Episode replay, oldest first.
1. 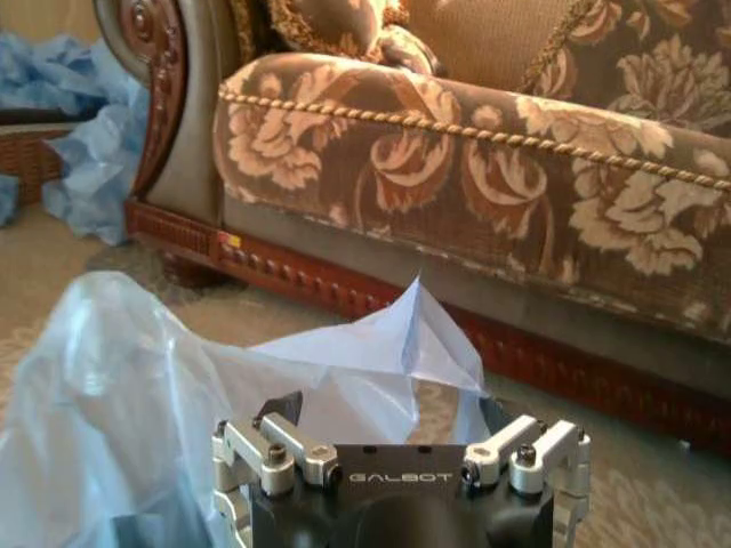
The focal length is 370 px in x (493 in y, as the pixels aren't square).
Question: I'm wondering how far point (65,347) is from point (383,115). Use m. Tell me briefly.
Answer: Straight line: 0.513 m.

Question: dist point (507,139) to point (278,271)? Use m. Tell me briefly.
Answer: Looks like 0.516 m.

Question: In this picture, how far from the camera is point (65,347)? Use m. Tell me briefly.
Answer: Approximately 0.223 m.

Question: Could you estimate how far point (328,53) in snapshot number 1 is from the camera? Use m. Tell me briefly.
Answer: Roughly 0.781 m.

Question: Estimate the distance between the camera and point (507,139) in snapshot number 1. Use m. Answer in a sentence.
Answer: I'd say 0.586 m.

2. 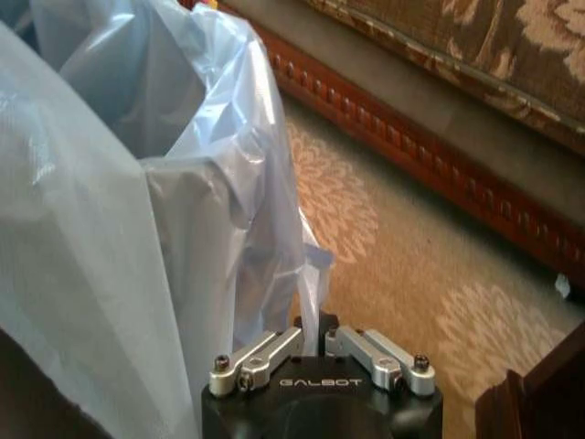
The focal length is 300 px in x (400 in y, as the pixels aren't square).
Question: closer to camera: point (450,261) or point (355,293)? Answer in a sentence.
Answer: Point (355,293) is closer.

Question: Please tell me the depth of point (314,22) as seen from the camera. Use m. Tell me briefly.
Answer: 0.698 m or so.

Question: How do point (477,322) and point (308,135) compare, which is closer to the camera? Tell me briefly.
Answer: Point (477,322), it seems.

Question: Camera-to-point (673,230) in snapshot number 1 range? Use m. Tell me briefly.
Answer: Estimated at 0.548 m.

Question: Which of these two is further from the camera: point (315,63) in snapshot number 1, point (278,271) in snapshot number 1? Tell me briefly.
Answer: Point (278,271) in snapshot number 1, by depth.

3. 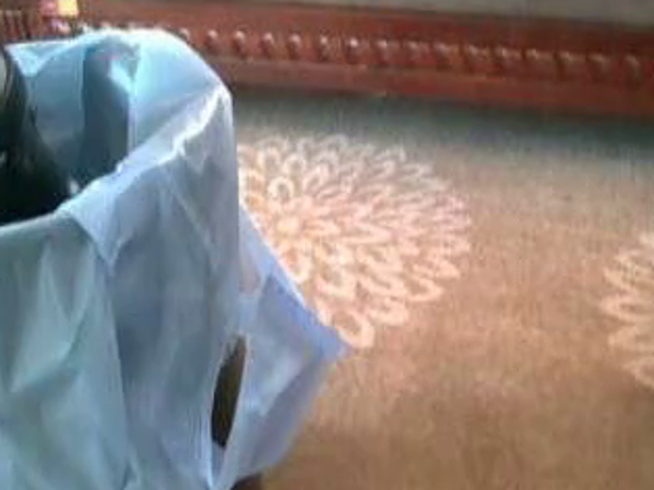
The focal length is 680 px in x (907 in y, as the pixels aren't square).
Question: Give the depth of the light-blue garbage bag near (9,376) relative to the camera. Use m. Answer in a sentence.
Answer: It's about 0.288 m away.

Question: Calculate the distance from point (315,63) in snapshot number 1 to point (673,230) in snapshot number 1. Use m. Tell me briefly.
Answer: Best guess: 0.619 m.

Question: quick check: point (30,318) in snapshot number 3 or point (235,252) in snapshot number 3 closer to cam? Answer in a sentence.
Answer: That's point (30,318) in snapshot number 3.

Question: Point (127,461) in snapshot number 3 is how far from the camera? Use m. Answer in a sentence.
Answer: The depth is 0.297 m.

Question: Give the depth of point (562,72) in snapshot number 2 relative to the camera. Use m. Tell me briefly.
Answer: 0.477 m or so.

